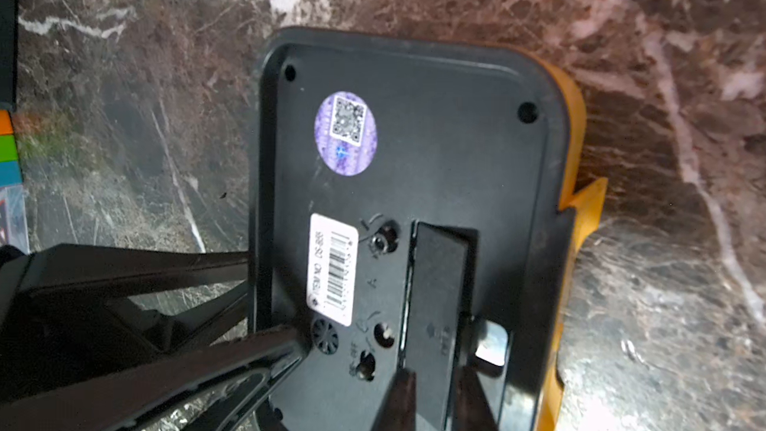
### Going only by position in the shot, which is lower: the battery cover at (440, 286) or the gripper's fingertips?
In the shot, the gripper's fingertips appear lower than the battery cover at (440, 286).

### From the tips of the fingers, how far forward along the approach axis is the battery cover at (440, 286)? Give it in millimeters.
It's 19mm.

